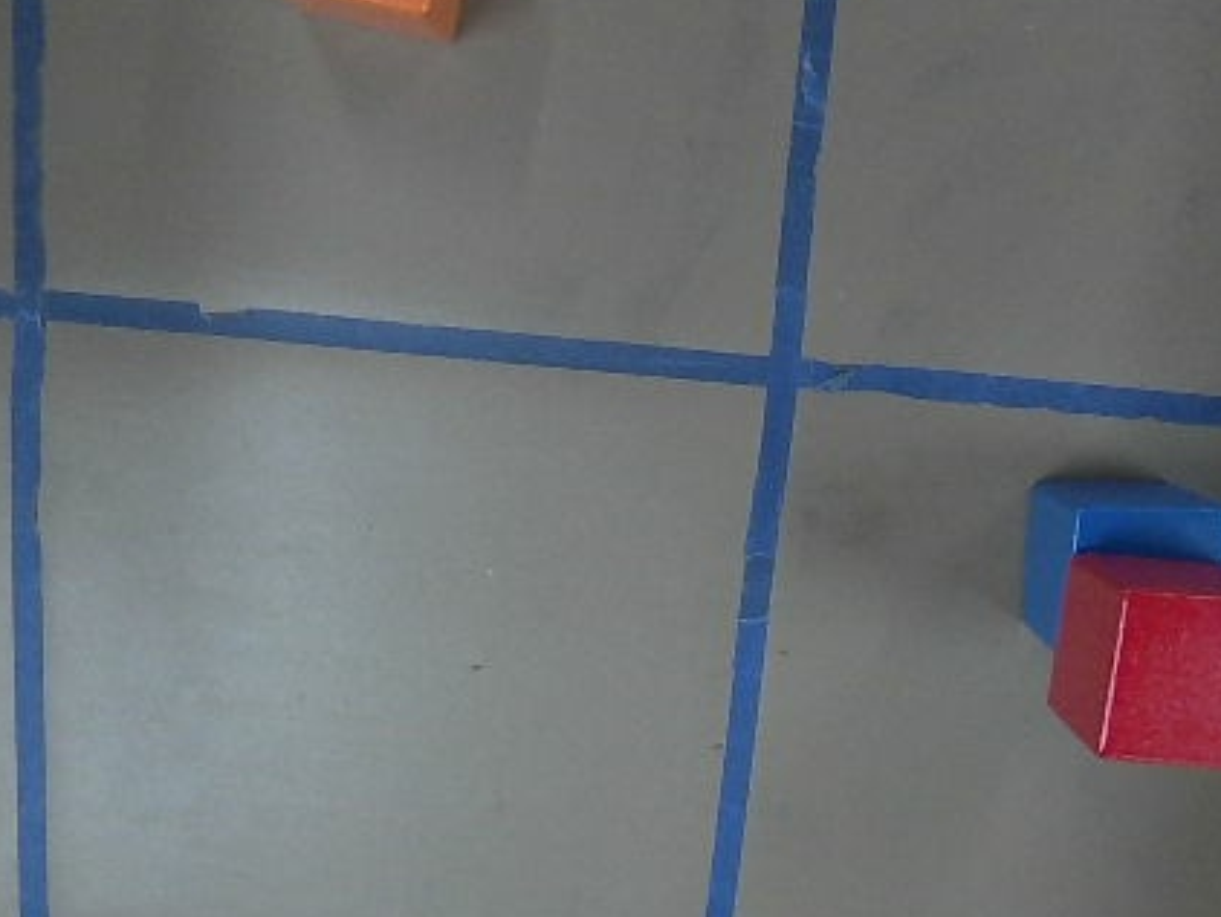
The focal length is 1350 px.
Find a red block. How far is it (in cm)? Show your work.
Position in the image: (1170, 660)
Endpoints: (1155, 762), (1189, 563)
Size in pixels = sqrt((1189 - 1155)**2 + (762 - 563)**2) = 202 px
True size ~ 5.8 cm
Depth = focal length * true size / size in pixels = 1350 * 5.8 / 202 = 38.8 cm
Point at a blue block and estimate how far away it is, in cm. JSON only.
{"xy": [1074, 516], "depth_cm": 40.2}
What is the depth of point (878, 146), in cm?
42.1
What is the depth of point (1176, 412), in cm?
44.1
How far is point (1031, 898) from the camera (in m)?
0.48
